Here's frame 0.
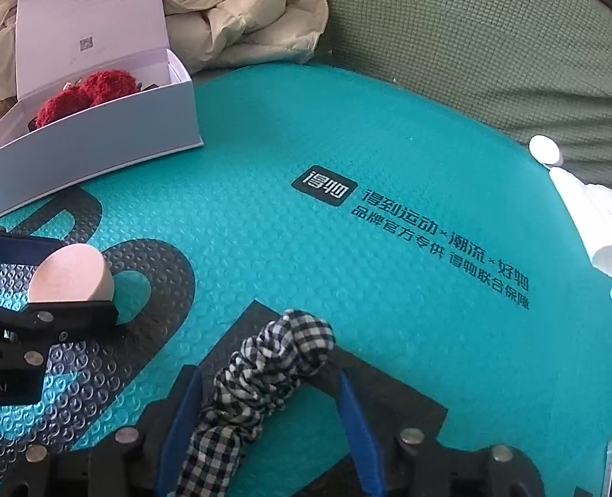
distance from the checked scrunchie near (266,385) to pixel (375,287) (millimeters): 86
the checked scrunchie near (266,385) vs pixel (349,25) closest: checked scrunchie near (266,385)
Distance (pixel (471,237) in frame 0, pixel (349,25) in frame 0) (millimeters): 462
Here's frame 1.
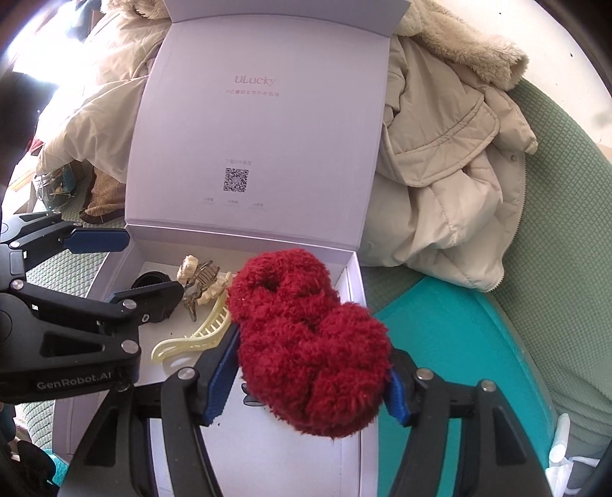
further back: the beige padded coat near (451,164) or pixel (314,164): beige padded coat near (451,164)
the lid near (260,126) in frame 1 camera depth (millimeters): 165
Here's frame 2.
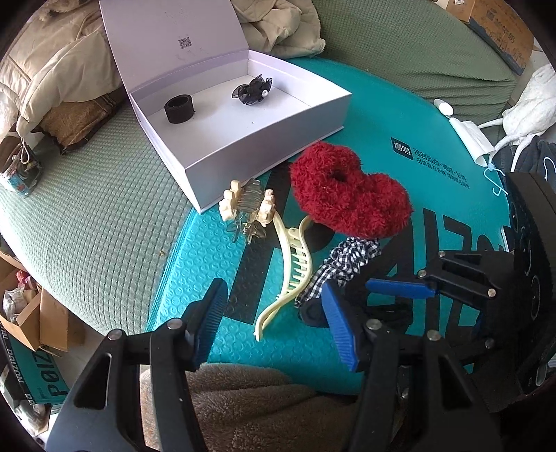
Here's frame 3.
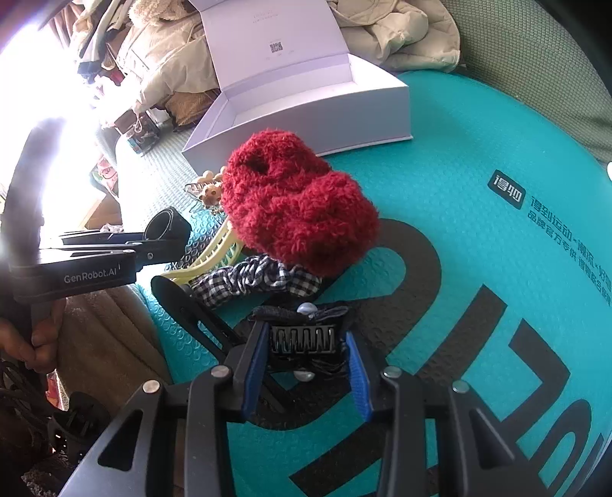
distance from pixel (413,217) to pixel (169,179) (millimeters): 332
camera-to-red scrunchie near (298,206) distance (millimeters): 108
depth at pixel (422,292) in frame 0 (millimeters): 176
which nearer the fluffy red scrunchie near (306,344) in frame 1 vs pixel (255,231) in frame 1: fluffy red scrunchie near (306,344) in frame 1
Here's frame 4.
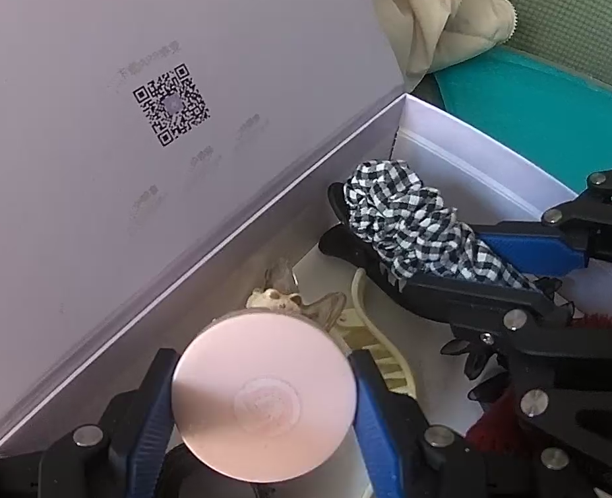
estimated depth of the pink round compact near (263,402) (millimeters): 104
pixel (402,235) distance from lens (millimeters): 160
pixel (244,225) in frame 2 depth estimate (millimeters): 201
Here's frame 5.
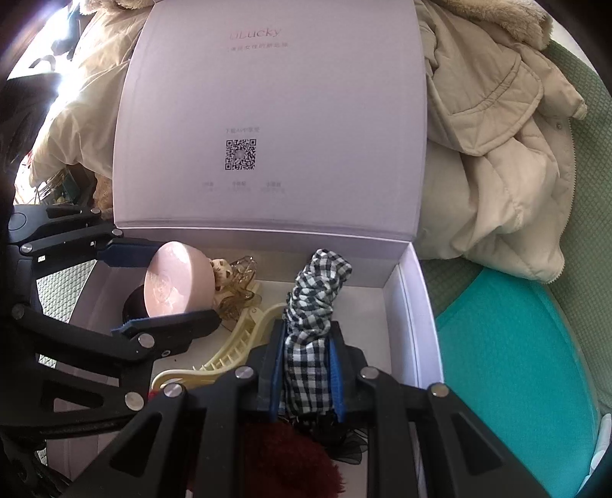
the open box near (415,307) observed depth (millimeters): 127
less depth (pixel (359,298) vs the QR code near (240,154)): QR code near (240,154)
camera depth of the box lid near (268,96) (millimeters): 113
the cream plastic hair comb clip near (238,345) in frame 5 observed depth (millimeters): 127
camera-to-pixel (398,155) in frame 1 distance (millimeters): 211
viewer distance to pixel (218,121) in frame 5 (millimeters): 119
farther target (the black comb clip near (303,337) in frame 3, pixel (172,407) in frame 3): black comb clip near (303,337) in frame 3
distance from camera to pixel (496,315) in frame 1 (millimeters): 267
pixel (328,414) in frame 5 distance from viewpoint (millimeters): 90
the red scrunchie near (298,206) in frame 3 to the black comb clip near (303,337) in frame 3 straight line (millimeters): 65
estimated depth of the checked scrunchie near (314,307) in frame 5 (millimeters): 106
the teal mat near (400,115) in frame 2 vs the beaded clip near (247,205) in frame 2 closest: beaded clip
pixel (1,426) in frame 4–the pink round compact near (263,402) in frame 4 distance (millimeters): 90
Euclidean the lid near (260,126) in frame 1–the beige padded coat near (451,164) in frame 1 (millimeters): 222
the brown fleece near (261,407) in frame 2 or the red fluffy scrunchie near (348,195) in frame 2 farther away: red fluffy scrunchie
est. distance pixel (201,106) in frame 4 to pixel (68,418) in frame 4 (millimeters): 126
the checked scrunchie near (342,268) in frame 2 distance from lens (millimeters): 190
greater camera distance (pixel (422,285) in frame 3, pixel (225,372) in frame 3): pixel (422,285) in frame 3
